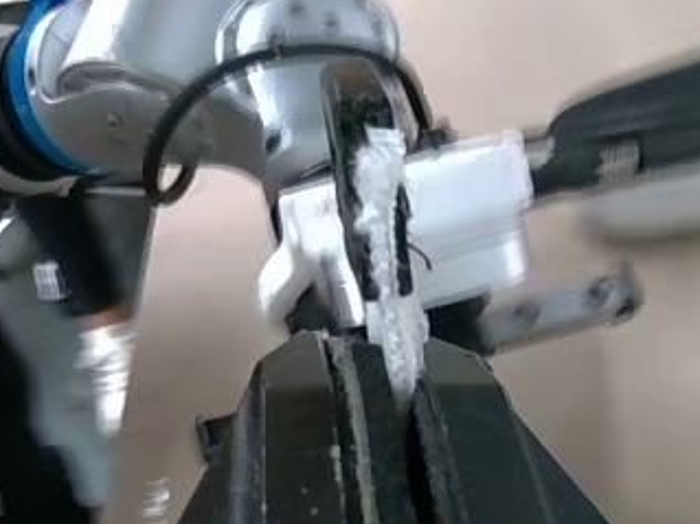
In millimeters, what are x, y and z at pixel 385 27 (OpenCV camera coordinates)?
(11, -75, 273)

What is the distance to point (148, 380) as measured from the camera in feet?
1.157

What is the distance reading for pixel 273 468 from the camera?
0.213ft

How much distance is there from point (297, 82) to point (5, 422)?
725mm

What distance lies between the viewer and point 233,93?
0.260 metres

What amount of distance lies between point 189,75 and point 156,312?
0.143 m

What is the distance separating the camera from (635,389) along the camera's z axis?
0.919ft

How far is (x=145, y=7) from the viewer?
27.5cm

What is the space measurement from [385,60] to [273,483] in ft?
0.686

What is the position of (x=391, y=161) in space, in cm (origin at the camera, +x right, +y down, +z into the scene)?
(0.4, -1.1, 9.7)

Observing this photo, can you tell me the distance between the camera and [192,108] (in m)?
0.266

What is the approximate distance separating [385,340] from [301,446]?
0.055 ft

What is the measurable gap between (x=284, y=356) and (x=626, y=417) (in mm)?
220

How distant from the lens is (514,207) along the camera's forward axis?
0.158 metres

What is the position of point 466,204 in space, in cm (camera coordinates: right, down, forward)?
(2.1, -1.0, 15.6)

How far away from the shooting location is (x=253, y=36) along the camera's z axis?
10.23 inches

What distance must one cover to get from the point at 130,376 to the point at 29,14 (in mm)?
151

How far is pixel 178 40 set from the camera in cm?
27.5

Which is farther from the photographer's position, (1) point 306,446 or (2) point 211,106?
(2) point 211,106
